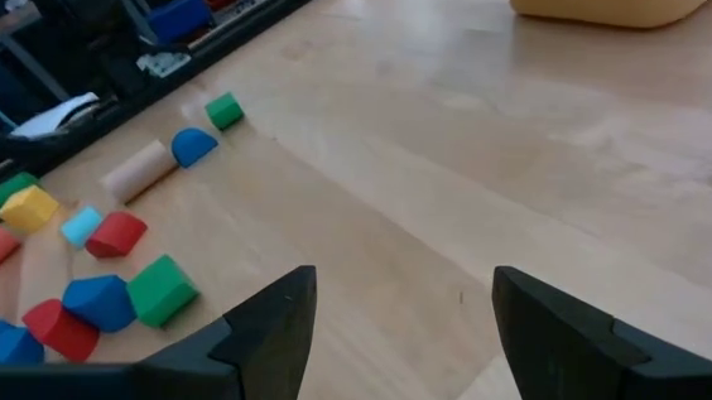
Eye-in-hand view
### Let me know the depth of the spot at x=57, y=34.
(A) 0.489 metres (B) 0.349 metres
A

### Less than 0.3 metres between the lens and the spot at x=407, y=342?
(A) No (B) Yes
B

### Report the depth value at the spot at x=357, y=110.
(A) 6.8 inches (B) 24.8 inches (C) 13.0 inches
C

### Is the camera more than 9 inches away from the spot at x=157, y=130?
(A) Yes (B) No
A

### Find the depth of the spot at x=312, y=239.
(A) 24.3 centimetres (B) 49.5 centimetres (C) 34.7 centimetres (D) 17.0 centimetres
A

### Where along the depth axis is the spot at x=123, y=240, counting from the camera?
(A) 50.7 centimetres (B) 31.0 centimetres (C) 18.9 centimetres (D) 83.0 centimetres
B

